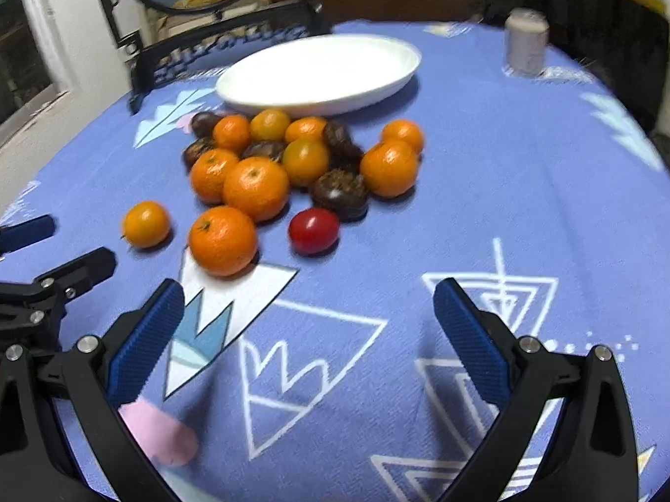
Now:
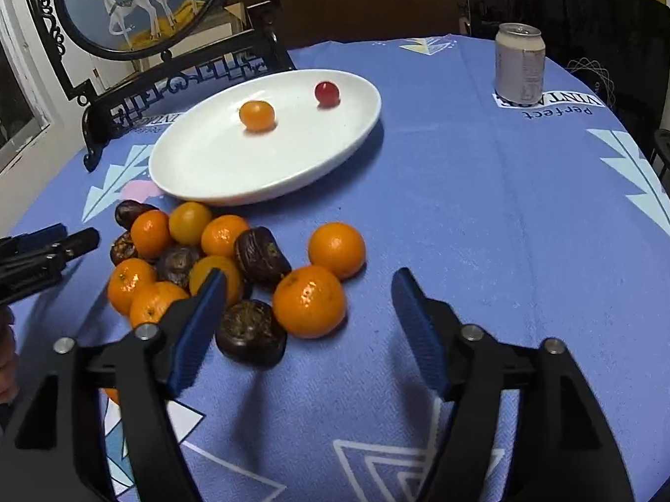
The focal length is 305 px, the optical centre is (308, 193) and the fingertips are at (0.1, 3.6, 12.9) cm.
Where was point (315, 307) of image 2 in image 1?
[395, 166]
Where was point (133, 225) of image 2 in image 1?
[215, 127]
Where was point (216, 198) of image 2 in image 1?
[294, 105]
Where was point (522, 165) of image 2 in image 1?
[527, 110]
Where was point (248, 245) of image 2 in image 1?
[336, 128]
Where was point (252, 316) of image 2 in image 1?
[345, 176]
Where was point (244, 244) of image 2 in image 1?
[332, 128]
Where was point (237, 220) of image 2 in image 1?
[318, 119]
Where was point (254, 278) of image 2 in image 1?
[341, 153]
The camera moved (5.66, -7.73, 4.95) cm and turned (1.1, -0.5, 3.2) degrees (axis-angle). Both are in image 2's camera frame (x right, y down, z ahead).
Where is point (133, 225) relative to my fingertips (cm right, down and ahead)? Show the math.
In image 1: (215, 127)
Lens distortion: too large to triangulate
Depth ≈ 21.8 cm
Right of the camera ≈ -14.3 cm
Down from the camera ≈ 2.7 cm
Offset = (right, down, depth) - fingertips = (-14.3, 2.7, 21.8) - (0.1, 3.6, 12.9) = (-14.4, -0.9, 8.9) cm
Would the fingertips close on that exact spot? no
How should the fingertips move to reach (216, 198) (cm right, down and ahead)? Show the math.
In image 1: (294, 105)
Lens distortion: small
Without the rotation = (294, 105) rotated by (-1.1, 0.5, -3.2) degrees = (292, 112)
Parallax in y = 112 - 198 = -86 px
Pixels from centre = 112 - 193 = -81 px
Depth = (focal length * move down - pixels from centre * move ahead) / parallax = (305 * (-7.73) - (-81) * 4.95) / (-86) = (-2357.65 - (-400.95)) / (-86) = -1956.7 / (-86) = 22.8 cm
Right of the camera ≈ -7.1 cm
Down from the camera ≈ 0.4 cm
Offset = (right, down, depth) - fingertips = (-7.1, 0.4, 22.8) - (0.1, 3.6, 12.9) = (-7.2, -3.2, 9.9) cm
Would the fingertips close on that exact spot? no
